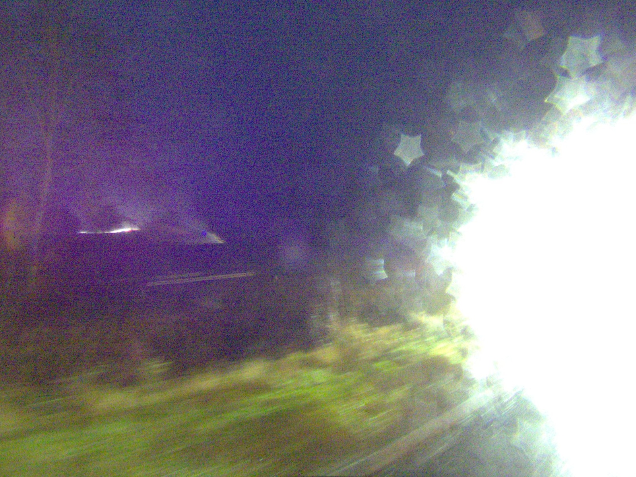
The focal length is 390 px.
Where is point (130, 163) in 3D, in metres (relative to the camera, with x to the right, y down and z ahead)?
(-10.93, -4.23, 23.44)

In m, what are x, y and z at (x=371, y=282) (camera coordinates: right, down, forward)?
(3.22, 2.58, 23.76)

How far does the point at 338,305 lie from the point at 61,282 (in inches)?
596

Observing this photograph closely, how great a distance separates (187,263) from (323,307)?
49445 millimetres

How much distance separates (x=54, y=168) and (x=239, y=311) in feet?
50.6

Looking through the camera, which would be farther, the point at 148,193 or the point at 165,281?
the point at 165,281

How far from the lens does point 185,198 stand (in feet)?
78.7

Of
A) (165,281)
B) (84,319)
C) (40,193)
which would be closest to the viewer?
(40,193)

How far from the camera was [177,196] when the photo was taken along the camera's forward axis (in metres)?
24.2

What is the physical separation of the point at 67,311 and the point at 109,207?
595cm

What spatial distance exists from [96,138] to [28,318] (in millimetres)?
10126

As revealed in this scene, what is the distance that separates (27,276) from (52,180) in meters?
5.15

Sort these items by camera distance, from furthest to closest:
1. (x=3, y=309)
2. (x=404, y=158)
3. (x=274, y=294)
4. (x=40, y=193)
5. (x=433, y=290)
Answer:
1. (x=274, y=294)
2. (x=40, y=193)
3. (x=3, y=309)
4. (x=433, y=290)
5. (x=404, y=158)

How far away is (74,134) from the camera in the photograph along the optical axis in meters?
24.5

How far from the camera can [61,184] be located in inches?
907

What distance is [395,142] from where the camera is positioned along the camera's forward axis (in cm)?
227

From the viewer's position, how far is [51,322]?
1997cm

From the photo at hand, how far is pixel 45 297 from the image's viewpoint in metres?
19.5

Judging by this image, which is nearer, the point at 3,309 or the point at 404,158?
the point at 404,158

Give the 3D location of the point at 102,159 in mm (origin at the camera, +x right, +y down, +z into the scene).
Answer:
(-12046, -4273, 22501)

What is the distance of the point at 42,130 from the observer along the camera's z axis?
22951mm

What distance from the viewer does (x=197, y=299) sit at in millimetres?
37958
